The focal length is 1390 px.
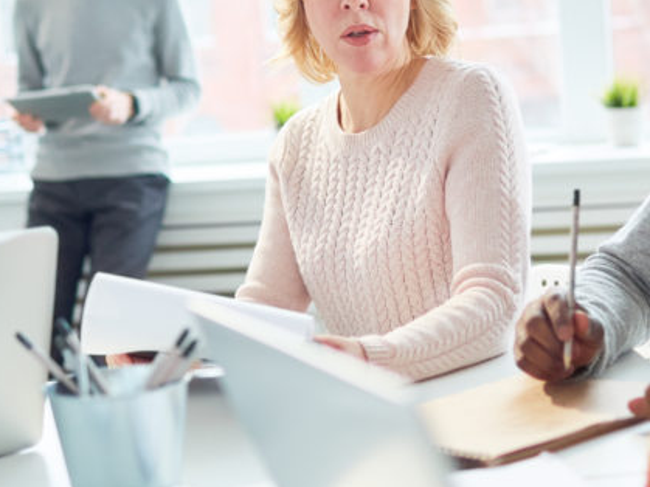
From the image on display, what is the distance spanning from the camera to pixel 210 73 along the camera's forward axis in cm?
421

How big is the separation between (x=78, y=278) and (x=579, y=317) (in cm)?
247

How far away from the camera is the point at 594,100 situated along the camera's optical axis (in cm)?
374

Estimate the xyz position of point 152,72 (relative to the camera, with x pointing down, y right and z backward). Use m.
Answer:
(-0.46, -0.46, -3.80)

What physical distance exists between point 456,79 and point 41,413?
865 millimetres

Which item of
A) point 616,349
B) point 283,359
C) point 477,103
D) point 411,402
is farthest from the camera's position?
point 477,103

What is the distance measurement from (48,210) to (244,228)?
52cm

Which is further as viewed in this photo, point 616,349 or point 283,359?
point 616,349

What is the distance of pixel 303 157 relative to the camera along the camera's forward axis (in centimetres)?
214

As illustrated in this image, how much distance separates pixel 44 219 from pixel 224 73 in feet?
2.52

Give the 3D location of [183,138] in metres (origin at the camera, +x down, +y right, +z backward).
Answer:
(-0.32, -0.42, -4.23)

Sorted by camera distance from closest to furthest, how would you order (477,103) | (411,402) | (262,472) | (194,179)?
1. (411,402)
2. (262,472)
3. (477,103)
4. (194,179)

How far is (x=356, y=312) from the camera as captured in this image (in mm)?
2022

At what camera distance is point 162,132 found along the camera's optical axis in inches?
157

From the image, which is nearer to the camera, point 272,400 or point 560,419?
point 272,400

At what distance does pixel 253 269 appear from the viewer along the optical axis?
2.13 metres

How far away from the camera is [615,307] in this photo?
160cm

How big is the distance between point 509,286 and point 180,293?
555mm

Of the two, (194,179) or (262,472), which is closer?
(262,472)

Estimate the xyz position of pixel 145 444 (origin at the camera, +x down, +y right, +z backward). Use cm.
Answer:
(17, -15, -117)

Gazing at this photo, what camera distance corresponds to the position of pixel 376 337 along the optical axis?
169 cm

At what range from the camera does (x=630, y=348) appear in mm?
1653

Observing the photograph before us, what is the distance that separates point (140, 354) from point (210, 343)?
0.56m
